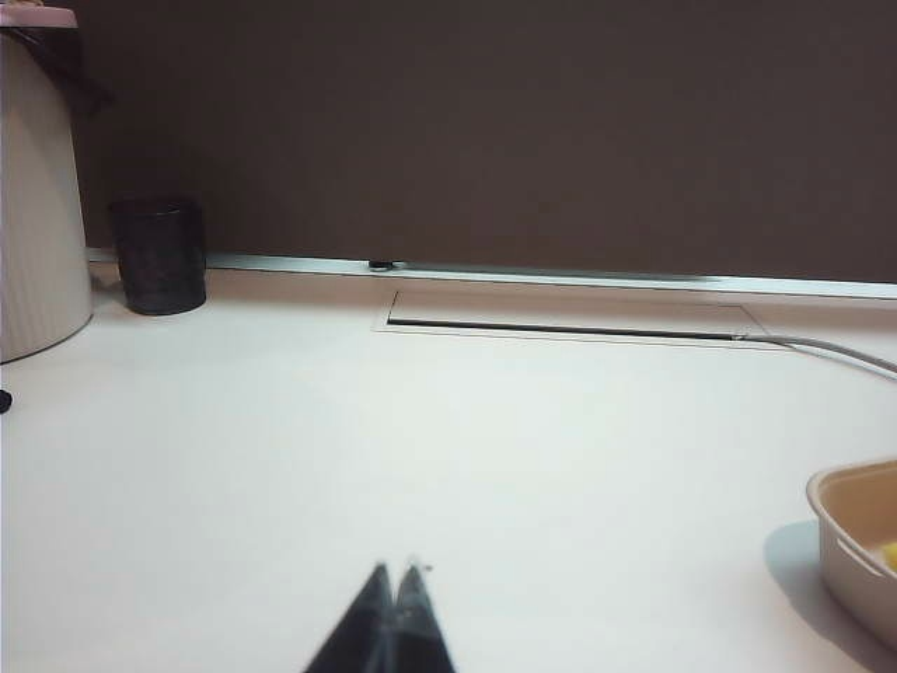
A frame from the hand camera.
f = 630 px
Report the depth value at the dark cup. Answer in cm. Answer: approx. 59cm
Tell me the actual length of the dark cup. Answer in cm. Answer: approx. 11cm
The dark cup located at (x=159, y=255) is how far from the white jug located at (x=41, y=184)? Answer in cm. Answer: approx. 11cm
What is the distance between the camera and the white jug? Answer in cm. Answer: approx. 49cm
